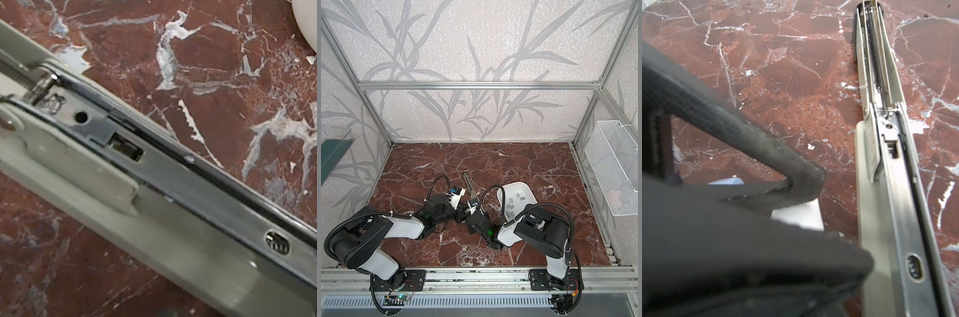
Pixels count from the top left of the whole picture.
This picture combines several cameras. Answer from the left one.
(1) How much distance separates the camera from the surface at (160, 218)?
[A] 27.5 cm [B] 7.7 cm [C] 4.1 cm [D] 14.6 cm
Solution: [D]
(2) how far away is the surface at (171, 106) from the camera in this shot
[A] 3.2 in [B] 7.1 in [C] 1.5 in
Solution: [B]
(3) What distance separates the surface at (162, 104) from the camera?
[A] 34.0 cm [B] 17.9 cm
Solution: [B]
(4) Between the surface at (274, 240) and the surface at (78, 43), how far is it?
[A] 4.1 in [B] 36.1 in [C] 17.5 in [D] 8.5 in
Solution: [A]
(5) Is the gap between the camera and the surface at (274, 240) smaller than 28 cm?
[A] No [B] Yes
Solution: [B]
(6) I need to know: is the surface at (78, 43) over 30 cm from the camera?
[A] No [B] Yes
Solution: [A]
